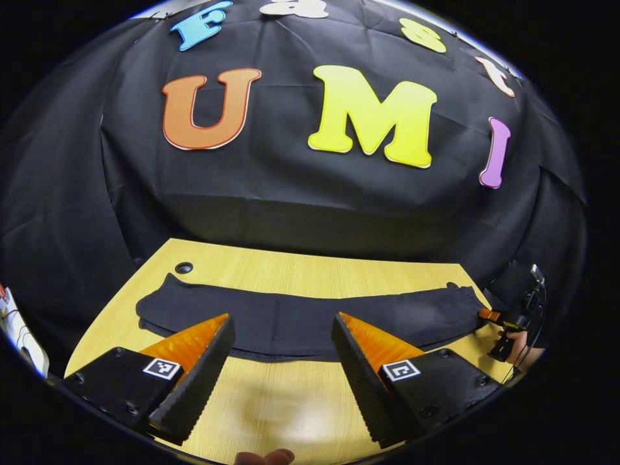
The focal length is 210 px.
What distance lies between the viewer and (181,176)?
0.519 metres

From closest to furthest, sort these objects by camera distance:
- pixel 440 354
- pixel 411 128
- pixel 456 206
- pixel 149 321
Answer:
1. pixel 440 354
2. pixel 149 321
3. pixel 411 128
4. pixel 456 206

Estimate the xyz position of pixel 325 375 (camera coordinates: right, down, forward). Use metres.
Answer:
(0.036, 0.285, 0.283)

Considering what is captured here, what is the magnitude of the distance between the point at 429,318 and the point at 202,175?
75.3 cm

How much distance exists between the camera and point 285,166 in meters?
0.531

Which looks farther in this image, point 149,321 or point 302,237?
point 302,237

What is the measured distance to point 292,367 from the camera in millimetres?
289

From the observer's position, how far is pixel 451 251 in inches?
26.76

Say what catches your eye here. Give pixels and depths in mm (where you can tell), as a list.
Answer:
- waist (462, 303)
- cuffs (157, 303): 334 mm
- worktop (291, 274): 549 mm
- jeans (298, 319): 391 mm

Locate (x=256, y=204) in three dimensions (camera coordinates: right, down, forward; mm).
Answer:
(-152, -93, 575)

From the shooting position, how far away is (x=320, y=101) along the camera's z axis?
0.447 metres

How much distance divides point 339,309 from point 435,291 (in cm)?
32.0

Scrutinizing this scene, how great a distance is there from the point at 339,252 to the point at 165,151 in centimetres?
67.1

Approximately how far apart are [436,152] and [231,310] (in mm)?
725

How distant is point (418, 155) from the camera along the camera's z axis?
0.507 meters

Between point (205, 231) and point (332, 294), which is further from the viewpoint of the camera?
point (205, 231)

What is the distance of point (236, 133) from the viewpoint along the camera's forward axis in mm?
479

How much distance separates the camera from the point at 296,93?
1.434ft
